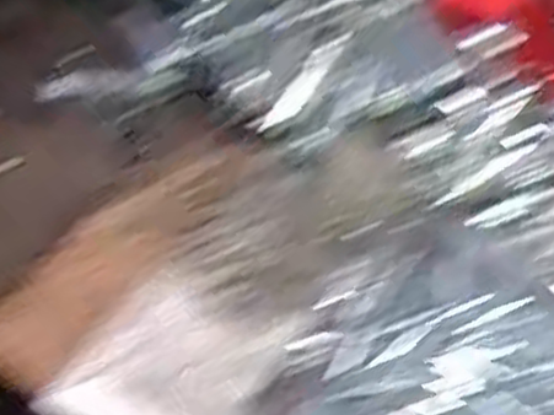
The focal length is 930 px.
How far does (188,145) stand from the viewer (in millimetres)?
553

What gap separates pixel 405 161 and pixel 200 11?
0.560 ft

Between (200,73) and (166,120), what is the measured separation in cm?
3.5

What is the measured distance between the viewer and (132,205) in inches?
21.32

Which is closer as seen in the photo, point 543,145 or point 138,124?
point 543,145

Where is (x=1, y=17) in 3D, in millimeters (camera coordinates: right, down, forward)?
(-164, -113, 608)

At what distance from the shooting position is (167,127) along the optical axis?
0.561 m

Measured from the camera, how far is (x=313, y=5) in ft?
1.900

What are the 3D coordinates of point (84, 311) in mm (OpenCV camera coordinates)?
(-99, 55, 498)

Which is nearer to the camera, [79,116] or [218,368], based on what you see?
[218,368]

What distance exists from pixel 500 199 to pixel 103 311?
0.715 ft

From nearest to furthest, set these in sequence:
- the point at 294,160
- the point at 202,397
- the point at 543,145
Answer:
the point at 202,397
the point at 543,145
the point at 294,160

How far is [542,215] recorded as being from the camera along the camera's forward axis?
0.480 metres

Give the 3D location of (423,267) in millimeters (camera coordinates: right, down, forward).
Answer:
(76, 31, 476)

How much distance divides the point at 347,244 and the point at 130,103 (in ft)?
0.535

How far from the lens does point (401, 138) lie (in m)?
0.542

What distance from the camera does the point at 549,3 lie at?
549mm

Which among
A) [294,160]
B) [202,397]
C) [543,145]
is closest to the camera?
[202,397]

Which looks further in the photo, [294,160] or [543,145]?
[294,160]

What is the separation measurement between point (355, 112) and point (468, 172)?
8.4cm

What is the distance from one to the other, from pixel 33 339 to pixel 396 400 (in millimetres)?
185

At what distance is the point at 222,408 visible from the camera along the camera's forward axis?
0.435 m

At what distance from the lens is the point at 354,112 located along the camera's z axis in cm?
55.9
